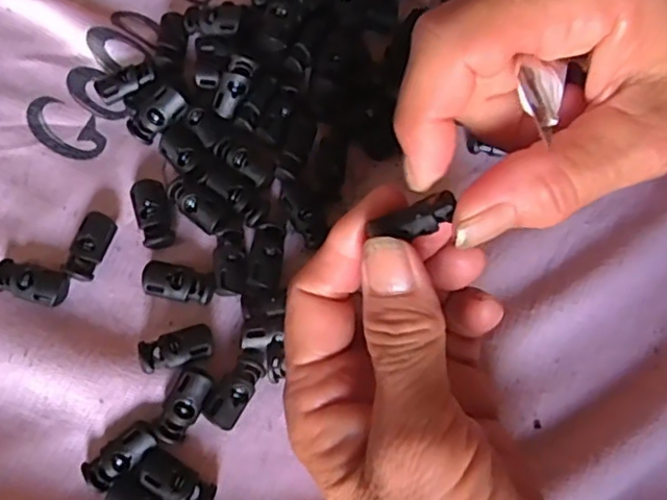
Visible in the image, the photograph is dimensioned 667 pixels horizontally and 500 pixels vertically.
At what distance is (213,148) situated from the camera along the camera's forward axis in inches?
10.25

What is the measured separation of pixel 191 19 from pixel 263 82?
47mm

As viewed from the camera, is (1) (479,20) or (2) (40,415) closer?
(1) (479,20)

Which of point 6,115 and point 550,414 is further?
point 6,115

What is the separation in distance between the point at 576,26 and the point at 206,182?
0.149 metres

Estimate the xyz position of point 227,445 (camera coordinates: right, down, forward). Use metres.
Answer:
(-0.040, 0.073, 0.231)

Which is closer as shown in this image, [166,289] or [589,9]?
[589,9]

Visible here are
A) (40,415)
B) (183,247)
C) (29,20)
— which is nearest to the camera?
(40,415)

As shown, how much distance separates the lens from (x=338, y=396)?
193mm

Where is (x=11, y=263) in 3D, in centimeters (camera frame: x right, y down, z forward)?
(-12.7, 0.5, 23.9)

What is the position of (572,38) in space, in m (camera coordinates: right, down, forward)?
(0.061, -0.055, 0.165)

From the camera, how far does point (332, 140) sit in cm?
27.0

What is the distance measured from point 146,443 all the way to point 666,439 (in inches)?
7.37

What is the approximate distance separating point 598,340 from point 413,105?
0.135 meters

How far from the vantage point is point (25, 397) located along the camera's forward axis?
0.750 ft

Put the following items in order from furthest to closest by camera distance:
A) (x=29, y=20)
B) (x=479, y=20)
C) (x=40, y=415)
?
1. (x=29, y=20)
2. (x=40, y=415)
3. (x=479, y=20)

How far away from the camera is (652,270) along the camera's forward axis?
0.260 metres

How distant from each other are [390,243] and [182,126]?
0.125 m

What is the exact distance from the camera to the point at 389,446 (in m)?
0.167

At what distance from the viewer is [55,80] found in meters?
0.273

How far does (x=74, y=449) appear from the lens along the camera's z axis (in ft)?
0.734

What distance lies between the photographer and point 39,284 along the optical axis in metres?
0.237

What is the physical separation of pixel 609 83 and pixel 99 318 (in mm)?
195
